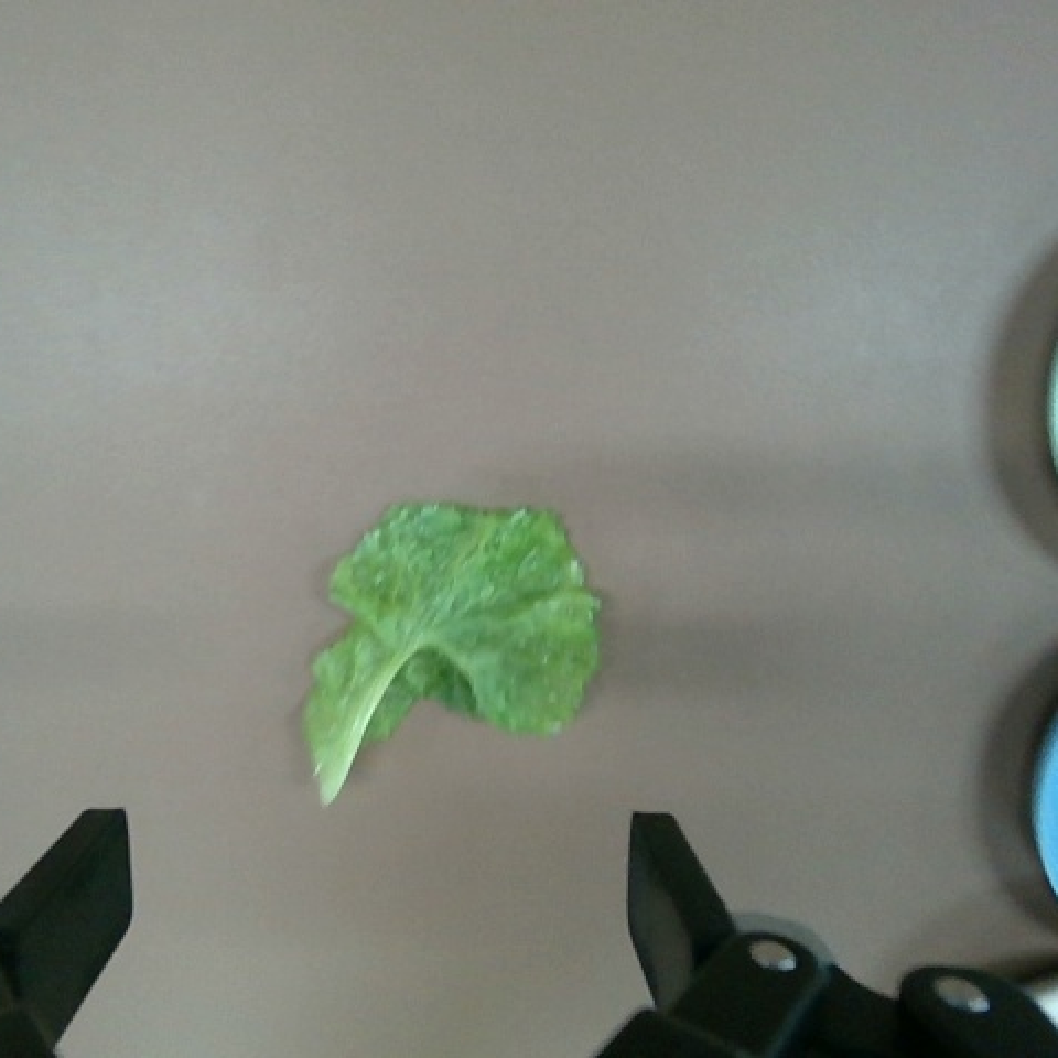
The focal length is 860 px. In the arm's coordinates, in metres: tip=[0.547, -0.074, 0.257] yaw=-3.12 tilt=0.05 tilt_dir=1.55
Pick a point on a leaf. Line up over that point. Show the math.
Leaf: pixel (472, 605)
Spot straight below the gripper: (412, 598)
Offset right in the image ≈ 0.028 m
Offset up in the image ≈ -0.003 m
Image right, in the arm's axes = (cos(yaw), sin(yaw)) = (cos(-3.12), sin(-3.12)) = (-1.000, -0.022)
Image up, in the arm's axes = (-sin(yaw), cos(yaw)) = (0.022, -1.000)
Move = offset right × image right + offset up × image up = 0.028 × (-1.000, -0.022) + (-0.003) × (0.022, -1.000) = (-0.028, 0.002) m
Goal = tip + move = (0.547, -0.074) + (-0.028, 0.002) = (0.519, -0.072) m
Distance to move = √((-0.028)² + 0.002²) = 0.028 m
Lined up to begin with (within 0.02 m)? 0.028 ≥ 0.02, so no
